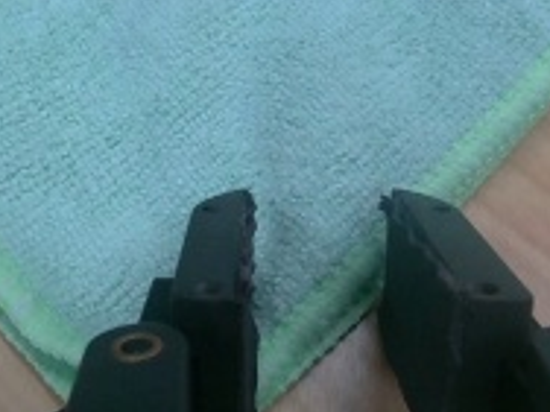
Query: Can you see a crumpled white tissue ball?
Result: Nope
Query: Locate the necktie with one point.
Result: I don't see the necktie anywhere in the frame.
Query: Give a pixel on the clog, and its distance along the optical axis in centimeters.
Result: There isn't a clog in this view.
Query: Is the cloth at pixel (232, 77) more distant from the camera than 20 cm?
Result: Nope
